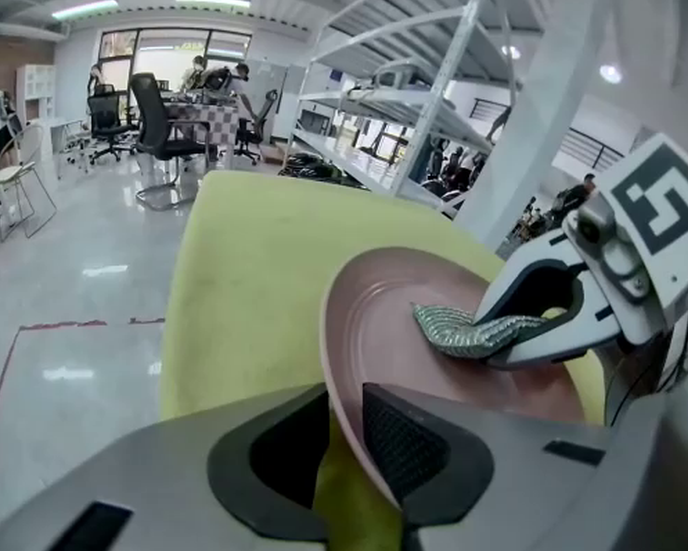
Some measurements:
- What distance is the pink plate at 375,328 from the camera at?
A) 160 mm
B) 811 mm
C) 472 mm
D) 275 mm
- A
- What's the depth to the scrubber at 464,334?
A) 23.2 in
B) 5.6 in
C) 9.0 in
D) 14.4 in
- B
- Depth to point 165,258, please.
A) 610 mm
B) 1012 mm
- B
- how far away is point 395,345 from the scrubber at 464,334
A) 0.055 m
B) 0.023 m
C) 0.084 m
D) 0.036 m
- A
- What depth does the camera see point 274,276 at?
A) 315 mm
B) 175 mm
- B
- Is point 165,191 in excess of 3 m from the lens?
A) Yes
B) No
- B
